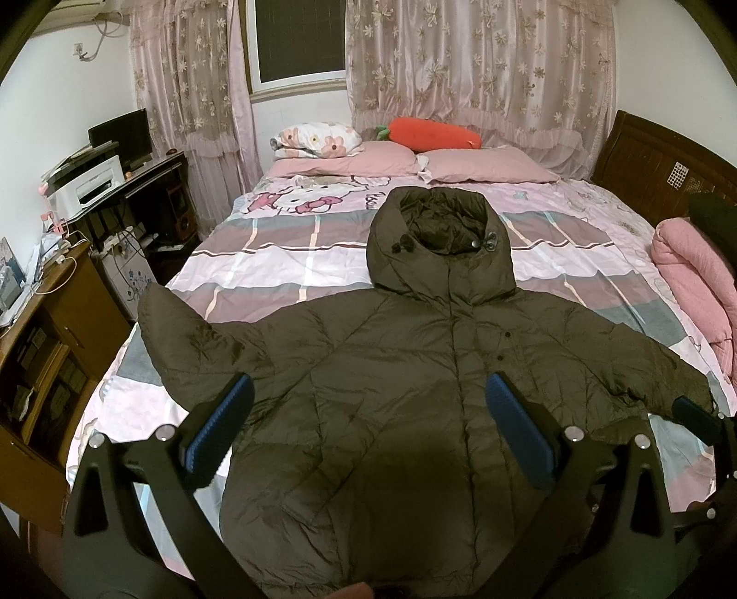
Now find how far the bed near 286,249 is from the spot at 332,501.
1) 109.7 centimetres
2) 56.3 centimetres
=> 2
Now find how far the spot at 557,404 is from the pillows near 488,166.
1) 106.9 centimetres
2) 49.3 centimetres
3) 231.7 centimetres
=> 1
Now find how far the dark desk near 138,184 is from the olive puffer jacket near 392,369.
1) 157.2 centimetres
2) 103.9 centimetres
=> 1
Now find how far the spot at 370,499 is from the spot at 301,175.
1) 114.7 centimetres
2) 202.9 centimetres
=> 1
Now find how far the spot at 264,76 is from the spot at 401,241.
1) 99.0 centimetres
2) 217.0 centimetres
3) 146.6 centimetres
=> 3
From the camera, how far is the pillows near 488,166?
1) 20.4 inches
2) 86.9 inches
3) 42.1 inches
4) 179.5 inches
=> 3
